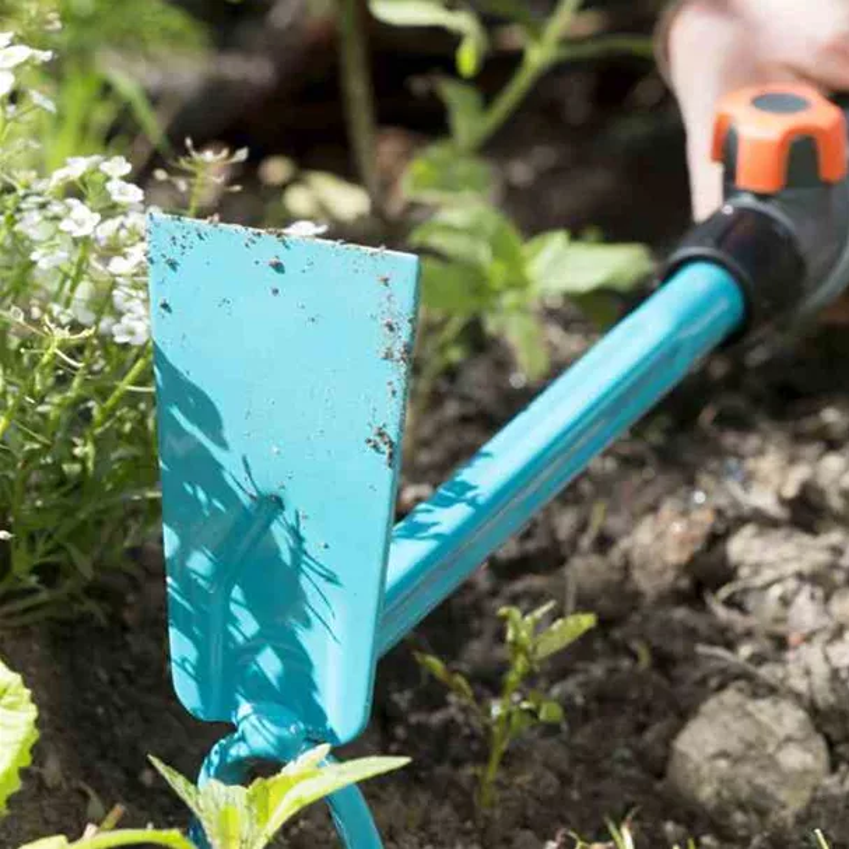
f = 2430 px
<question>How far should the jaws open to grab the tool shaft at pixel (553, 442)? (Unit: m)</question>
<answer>0.02 metres</answer>
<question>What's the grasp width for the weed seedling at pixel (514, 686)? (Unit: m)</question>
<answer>0.03 metres</answer>
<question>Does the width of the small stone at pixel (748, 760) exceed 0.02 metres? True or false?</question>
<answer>true</answer>
